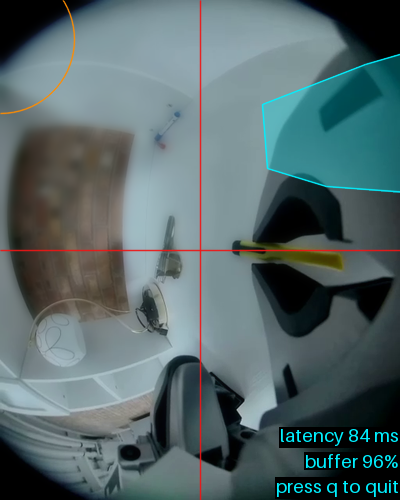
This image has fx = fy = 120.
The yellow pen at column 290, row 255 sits 9 cm from the camera.
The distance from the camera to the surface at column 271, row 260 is 10 cm.
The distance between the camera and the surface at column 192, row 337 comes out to 22 cm.
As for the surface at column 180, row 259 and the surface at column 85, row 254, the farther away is the surface at column 85, row 254.
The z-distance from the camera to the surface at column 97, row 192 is 32 cm.
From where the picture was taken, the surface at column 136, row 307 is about 44 cm away.
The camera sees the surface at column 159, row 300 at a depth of 31 cm.
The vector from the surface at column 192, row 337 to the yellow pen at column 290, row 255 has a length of 24 cm.
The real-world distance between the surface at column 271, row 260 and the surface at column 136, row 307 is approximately 52 cm.
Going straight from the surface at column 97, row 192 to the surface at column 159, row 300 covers 43 cm.
